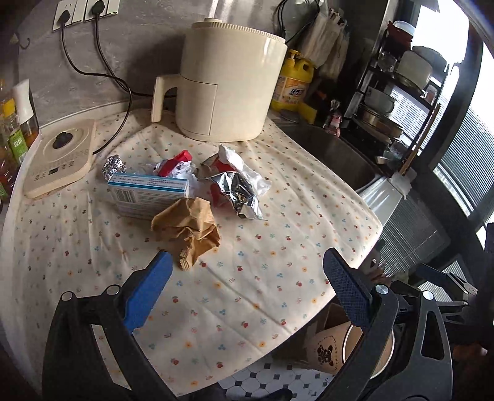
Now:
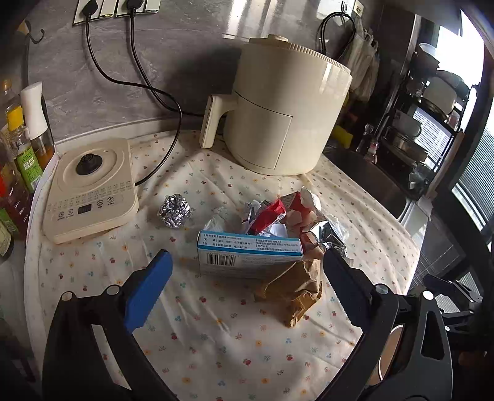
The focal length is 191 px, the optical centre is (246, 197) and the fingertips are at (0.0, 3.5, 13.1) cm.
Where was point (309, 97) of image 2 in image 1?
[240, 68]
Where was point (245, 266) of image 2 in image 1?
[143, 202]
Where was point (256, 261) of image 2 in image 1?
[149, 197]
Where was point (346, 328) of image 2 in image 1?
[252, 287]
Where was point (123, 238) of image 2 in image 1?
[75, 190]
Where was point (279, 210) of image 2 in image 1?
[182, 159]
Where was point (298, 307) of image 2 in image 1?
[185, 247]
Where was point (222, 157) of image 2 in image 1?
[167, 128]
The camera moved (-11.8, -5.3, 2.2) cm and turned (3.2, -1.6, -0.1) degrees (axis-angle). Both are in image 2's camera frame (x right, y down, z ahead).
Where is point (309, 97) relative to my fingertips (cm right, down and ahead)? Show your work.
In image 1: (240, 68)
Lens distortion: too large to triangulate
Estimated depth ~ 26.5 cm
Right of the camera ~ 10.1 cm
Down from the camera ~ -16.2 cm
Offset = (right, down, depth) - fingertips = (10.1, -16.2, 26.5) - (0.0, 3.5, 13.1) = (10.1, -19.7, 13.4) cm
If I closed now, would that point be between the fingertips? no
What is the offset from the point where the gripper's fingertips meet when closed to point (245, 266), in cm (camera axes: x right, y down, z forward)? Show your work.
In image 1: (143, 202)
Lens distortion: too large to triangulate
Estimated depth ~ 19.0 cm
Right of the camera ~ -0.1 cm
Down from the camera ~ 7.2 cm
Offset = (right, down, depth) - fingertips = (-0.1, 7.2, 19.0) - (0.0, 3.5, 13.1) = (-0.1, 3.7, 5.9) cm
If I closed now, would that point be between the fingertips? no
